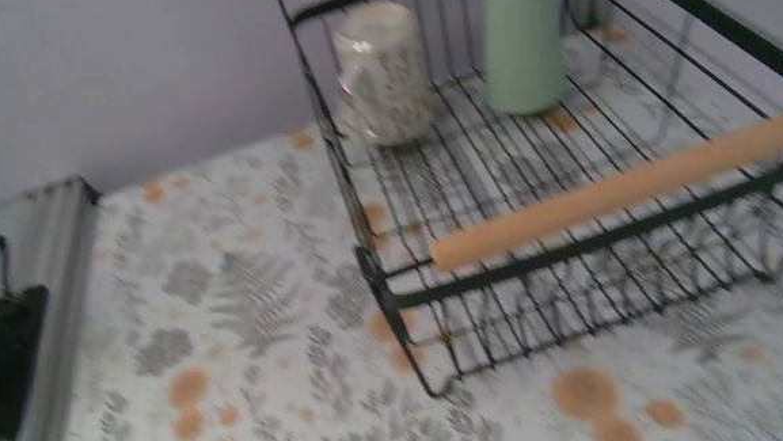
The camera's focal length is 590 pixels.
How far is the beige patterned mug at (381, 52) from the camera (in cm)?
58.6
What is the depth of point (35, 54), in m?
0.685
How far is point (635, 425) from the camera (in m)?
0.413
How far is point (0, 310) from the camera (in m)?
0.630
